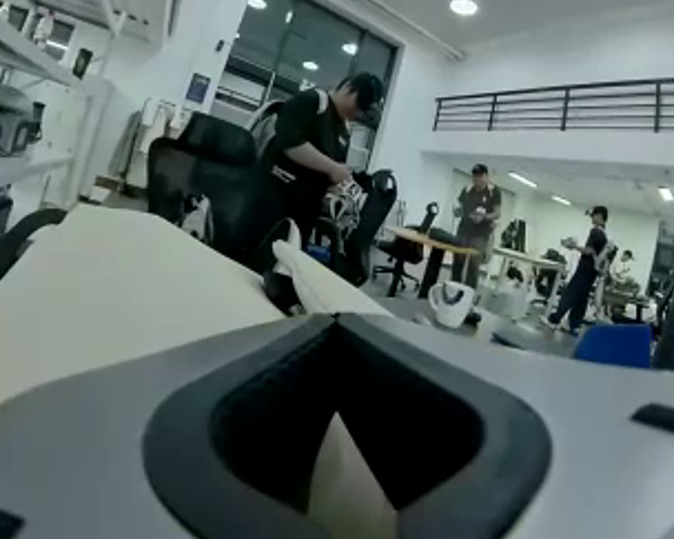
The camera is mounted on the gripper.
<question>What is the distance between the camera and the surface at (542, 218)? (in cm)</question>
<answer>Approximately 709.2 centimeters.</answer>
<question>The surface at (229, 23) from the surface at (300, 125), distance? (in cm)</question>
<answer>Approximately 465.3 centimeters.</answer>
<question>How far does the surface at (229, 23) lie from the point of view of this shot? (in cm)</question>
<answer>Approximately 432.6 centimeters.</answer>
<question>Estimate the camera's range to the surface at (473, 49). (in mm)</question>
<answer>Approximately 6246 millimeters.</answer>
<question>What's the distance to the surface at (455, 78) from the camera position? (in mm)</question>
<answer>Approximately 6532 millimeters.</answer>
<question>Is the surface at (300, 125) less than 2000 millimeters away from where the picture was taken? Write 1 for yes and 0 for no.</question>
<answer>1</answer>
